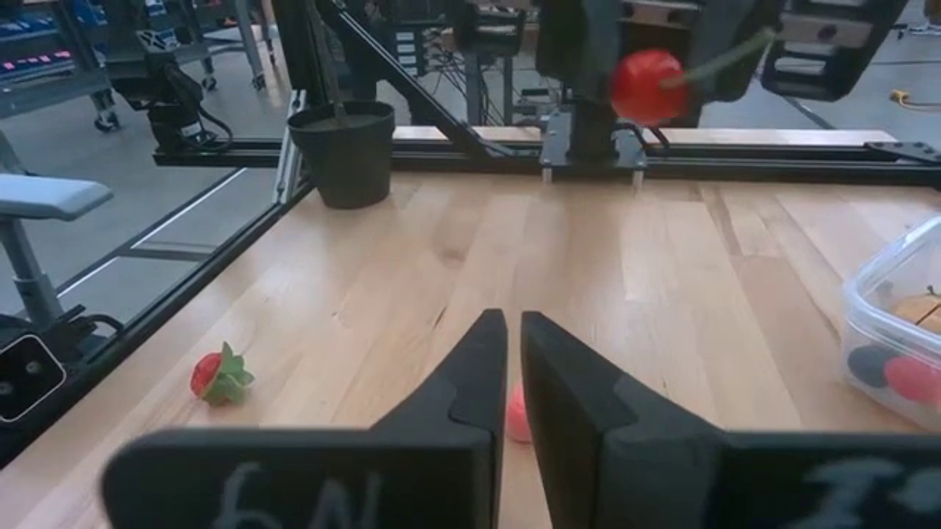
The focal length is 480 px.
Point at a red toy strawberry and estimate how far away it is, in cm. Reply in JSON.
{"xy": [221, 379], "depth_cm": 30.7}
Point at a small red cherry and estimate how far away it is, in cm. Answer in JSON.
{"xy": [649, 103], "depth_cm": 15.7}
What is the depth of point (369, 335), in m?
0.374
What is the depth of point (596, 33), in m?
0.173
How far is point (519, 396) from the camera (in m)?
0.282
